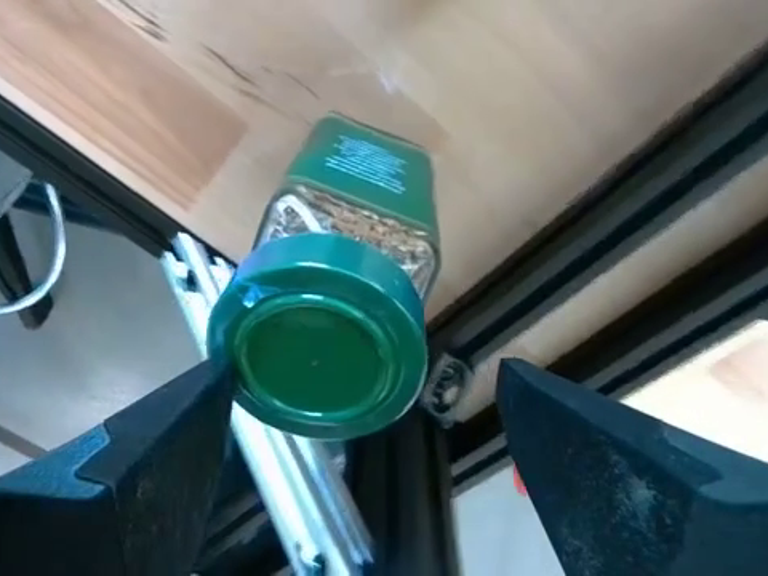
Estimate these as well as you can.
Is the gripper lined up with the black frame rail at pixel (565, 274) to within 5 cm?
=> No
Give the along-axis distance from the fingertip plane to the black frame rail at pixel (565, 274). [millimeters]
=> 84 mm
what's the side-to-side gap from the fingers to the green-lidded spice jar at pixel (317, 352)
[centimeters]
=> Left by 1.1 cm
